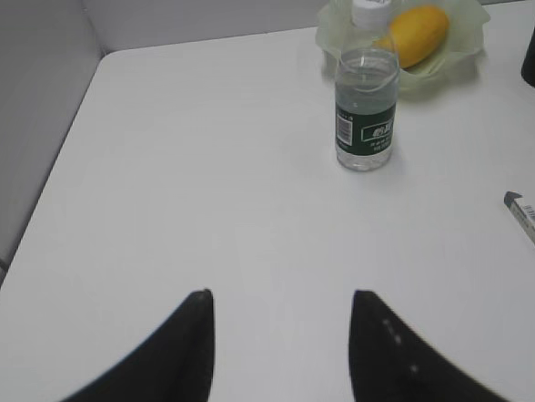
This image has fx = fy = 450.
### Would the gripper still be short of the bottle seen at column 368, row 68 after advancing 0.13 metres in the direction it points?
yes

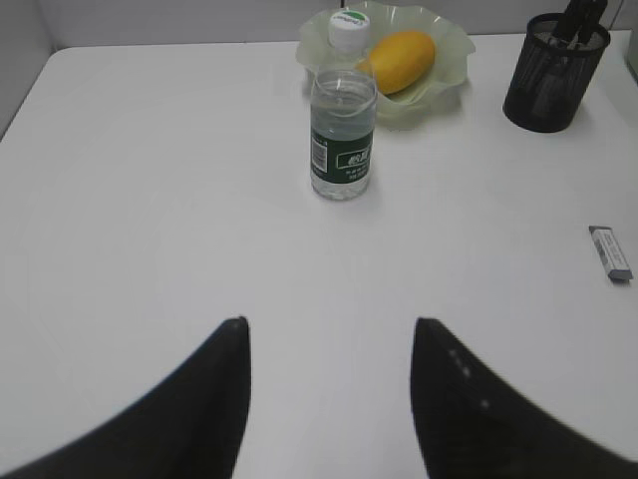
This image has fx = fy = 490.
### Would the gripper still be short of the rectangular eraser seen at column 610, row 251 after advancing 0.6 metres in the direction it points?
no

